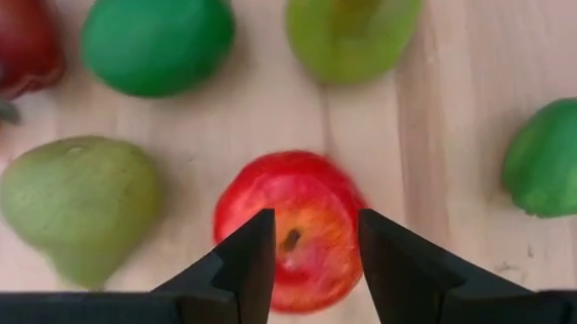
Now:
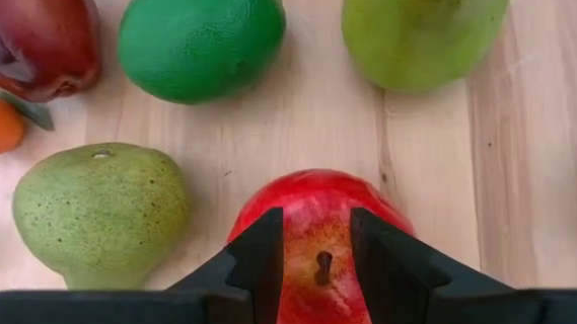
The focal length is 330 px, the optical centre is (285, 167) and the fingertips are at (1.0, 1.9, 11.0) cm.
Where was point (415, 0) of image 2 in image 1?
out of view
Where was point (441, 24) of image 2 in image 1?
[368, 19]
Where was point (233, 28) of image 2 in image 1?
[190, 30]
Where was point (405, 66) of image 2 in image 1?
[340, 59]
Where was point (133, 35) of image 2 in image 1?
[98, 38]
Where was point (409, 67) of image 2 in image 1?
[344, 60]
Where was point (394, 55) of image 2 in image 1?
[331, 49]
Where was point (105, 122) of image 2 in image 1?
[74, 115]
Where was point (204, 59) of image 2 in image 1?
[166, 57]
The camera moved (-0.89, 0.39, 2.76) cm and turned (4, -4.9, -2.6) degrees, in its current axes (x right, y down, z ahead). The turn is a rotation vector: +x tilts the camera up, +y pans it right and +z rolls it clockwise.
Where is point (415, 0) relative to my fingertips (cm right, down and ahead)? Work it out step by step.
Same point in image 1: out of view, so can't triangulate
Estimated depth ≈ 12.6 cm
Right of the camera = (x - centre x) · depth / focal length = (415 - 285) · 12.6 / 330 = 5.0 cm
Down from the camera = (y - centre y) · depth / focal length = (0 - 167) · 12.6 / 330 = -6.4 cm
From the fingertips = (right, down, depth) - fingertips = (5.0, -6.4, 12.6) - (1.0, 1.9, 11.0) = (4.0, -8.3, 1.6) cm
Between the fingers? no
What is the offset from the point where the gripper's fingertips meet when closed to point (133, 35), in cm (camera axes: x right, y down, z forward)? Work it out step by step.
Same point in image 1: (98, 38)
Lens distortion: small
With the camera's turn undone = (98, 38) rotated by (-4, 4.9, 2.6) degrees = (143, 62)
Shift in y = 62 - 35 = 27 px
Pixels from centre = 62 - 167 = -105 px
Depth = (focal length · move down - pixels from centre · move ahead) / shift = (330 · 0.39 - (-105) · 2.76) / 27 = (128.7 - (-289.8)) / 27 = 418.5 / 27 = 15.5 cm
Right of the camera = (x - centre x) · depth / focal length = (133 - 285) · 15.5 / 330 = -7.1 cm
Down from the camera = (y - centre y) · depth / focal length = (35 - 167) · 15.5 / 330 = -6.2 cm
From the fingertips = (right, down, depth) - fingertips = (-7.1, -6.2, 15.5) - (1.0, 1.9, 11.0) = (-8.1, -8.1, 4.5) cm
Between the fingers? no
